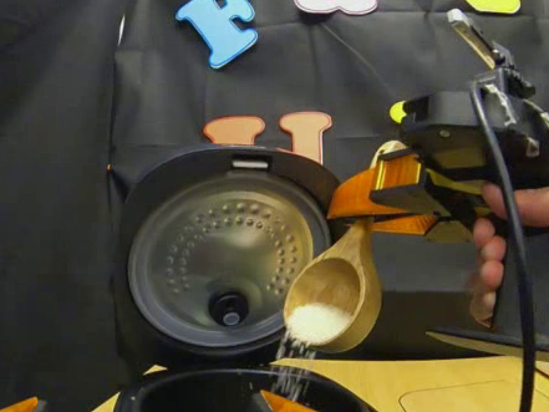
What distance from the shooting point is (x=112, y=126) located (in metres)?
0.975

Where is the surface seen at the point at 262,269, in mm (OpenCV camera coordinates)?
(-10, 65, 357)

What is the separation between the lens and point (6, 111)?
2.410ft

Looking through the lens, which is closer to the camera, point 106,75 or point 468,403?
point 468,403

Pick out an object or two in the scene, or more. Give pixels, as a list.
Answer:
- wooden spoon (335, 288)

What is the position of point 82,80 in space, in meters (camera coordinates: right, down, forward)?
(-0.486, -0.398, 0.922)

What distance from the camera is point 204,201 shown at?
304mm

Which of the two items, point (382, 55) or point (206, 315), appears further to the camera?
point (382, 55)

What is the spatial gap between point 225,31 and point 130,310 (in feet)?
2.971

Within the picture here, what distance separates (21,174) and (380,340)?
35.58 inches

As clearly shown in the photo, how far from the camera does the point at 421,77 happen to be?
2.581ft

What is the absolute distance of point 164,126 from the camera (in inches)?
37.92

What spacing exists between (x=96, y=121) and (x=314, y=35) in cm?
62.0

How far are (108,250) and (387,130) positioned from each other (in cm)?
75.3

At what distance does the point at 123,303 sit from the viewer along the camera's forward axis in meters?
0.307

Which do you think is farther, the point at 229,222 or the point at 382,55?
the point at 382,55

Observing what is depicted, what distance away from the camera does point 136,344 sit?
0.327m

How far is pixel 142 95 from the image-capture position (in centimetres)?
98.2
